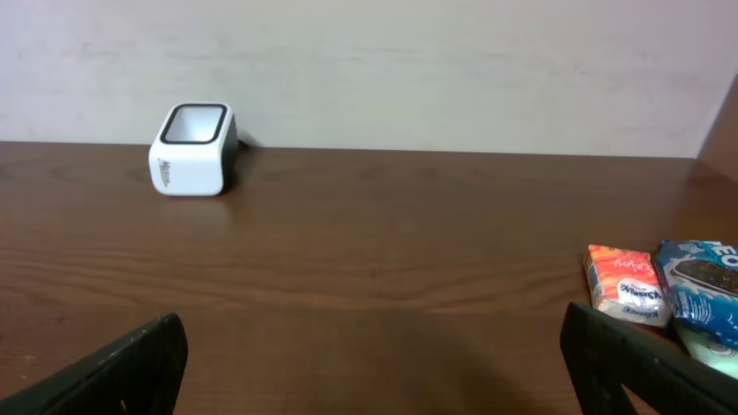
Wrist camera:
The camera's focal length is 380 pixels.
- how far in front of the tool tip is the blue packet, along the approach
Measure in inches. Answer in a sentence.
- I'd say 7.2in.
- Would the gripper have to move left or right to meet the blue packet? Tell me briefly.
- Right, no doubt.
